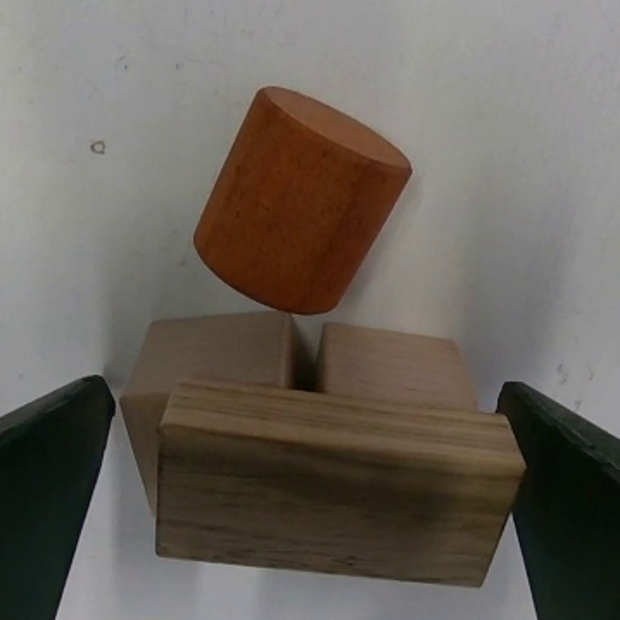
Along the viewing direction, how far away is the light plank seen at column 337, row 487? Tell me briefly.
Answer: Depth: 111 mm.
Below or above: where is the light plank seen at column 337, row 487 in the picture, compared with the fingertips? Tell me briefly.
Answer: In the picture, the light plank seen at column 337, row 487 is below the fingertips.
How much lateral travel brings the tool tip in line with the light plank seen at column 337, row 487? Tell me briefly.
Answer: Something like 8 mm to the right.
